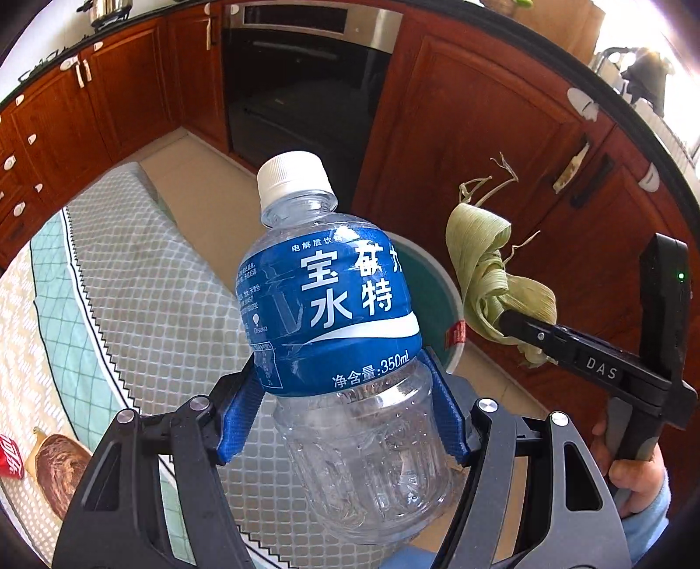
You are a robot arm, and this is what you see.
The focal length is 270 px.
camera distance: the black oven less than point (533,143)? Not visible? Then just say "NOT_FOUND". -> no
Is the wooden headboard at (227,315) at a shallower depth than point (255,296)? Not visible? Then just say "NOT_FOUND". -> NOT_FOUND
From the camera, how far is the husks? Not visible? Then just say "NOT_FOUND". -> 166mm
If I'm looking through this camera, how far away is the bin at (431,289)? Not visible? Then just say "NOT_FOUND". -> 368mm
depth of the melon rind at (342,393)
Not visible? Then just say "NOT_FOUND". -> NOT_FOUND
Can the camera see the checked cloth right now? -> yes
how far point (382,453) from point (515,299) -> 160mm
